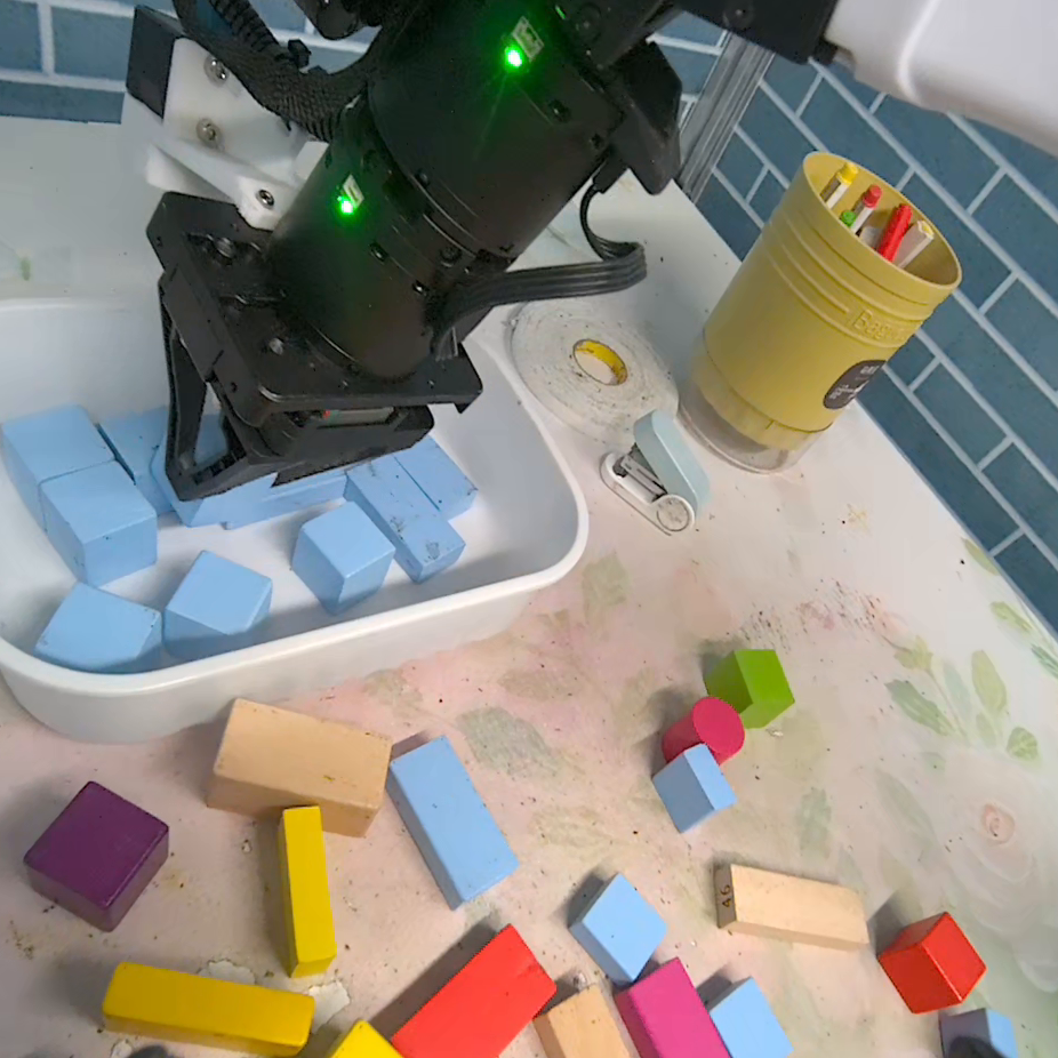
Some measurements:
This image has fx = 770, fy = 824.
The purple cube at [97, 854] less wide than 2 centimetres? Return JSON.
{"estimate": false}

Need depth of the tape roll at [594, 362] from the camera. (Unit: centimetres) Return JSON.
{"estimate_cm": 52.2}

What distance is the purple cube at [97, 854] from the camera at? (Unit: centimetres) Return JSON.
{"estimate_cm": 23.8}

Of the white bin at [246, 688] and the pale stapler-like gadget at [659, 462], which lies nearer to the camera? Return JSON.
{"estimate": "white bin"}

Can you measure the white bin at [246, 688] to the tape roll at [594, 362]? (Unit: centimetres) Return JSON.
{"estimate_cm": 33.6}

